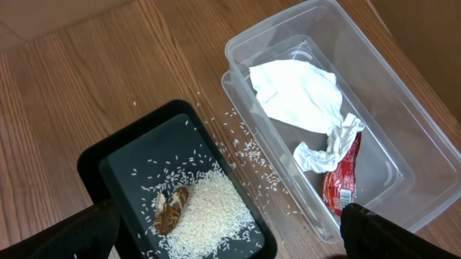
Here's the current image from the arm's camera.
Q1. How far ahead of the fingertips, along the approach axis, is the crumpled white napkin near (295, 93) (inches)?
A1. Approx. 12.1 inches

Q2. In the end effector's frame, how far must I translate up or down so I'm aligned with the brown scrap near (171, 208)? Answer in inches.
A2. 7.1 inches down

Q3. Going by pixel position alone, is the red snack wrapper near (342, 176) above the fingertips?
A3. Yes

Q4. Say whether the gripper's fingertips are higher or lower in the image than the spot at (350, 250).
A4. Higher

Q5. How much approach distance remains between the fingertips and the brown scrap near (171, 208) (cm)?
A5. Approx. 18.4 centimetres

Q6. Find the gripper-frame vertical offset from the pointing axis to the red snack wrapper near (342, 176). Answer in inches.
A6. 5.9 inches down

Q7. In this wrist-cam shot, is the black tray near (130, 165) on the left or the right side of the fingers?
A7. Left

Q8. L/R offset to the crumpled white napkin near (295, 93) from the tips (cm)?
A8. 10.7 centimetres right

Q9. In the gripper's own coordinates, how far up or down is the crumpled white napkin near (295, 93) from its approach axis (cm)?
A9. 4.5 centimetres down

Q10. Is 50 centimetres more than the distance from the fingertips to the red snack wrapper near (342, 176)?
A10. Yes

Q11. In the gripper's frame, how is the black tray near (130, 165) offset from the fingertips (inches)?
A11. 6.4 inches left, 5.6 inches down, 9.4 inches forward

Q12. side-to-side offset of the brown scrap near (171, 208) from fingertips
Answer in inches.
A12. 3.5 inches left

